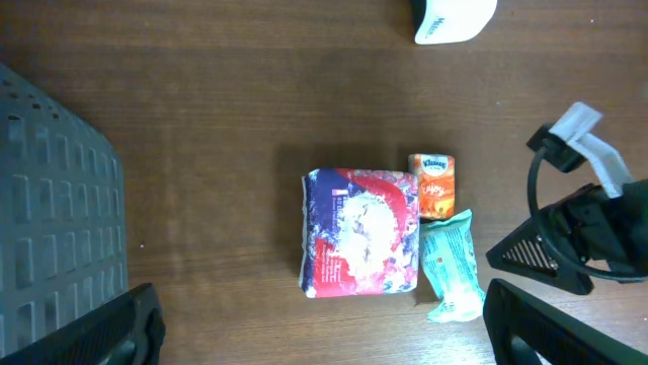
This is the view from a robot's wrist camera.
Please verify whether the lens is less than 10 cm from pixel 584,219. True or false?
False.
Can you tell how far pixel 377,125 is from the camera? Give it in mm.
417 mm.
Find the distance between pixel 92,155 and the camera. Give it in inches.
11.8 in.
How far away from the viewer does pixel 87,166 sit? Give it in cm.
28.6 cm.
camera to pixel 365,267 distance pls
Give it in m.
0.342 m.
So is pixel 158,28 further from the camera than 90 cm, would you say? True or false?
False.
